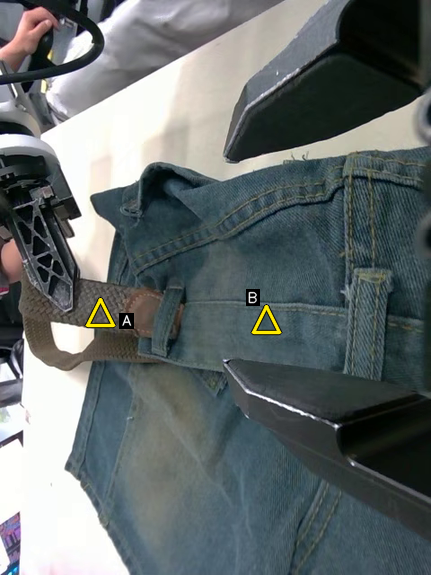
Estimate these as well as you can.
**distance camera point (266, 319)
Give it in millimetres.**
Along the camera's viewing axis, point (266, 319) is 186 mm out.

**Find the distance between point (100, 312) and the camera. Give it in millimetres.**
Point (100, 312) appears at a camera distance of 237 mm.

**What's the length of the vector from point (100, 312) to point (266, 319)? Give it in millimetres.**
The 3D distance between point (100, 312) and point (266, 319) comes to 115 mm.

